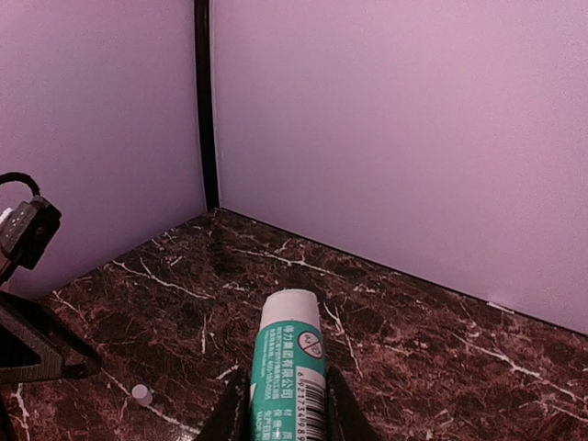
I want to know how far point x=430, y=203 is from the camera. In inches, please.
Estimated at 22.6 in.
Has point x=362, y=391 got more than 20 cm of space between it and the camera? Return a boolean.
True
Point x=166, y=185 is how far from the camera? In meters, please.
Around 0.811 m.
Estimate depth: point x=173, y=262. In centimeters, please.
The depth is 65.8 cm.
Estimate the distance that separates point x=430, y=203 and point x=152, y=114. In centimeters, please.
Approximately 67.6 cm.
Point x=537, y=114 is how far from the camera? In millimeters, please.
It's 393 mm away.
